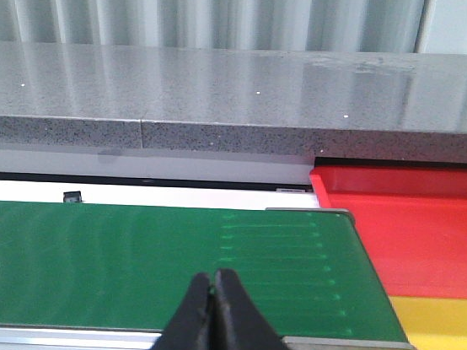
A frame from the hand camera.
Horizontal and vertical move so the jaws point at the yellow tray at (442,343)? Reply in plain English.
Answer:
That's 176 mm to the right and 156 mm down.
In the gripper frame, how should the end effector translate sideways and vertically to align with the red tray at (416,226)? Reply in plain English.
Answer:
To center the red tray at (416,226) on the tool axis, the gripper moves 230 mm to the right and 136 mm down.
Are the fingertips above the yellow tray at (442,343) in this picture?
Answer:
Yes.
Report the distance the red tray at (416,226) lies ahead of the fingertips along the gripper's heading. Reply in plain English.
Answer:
338 mm in the pointing direction.
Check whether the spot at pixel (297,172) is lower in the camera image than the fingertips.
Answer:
No.
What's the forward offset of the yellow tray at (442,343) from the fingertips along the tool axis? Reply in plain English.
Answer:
Close to 167 mm.
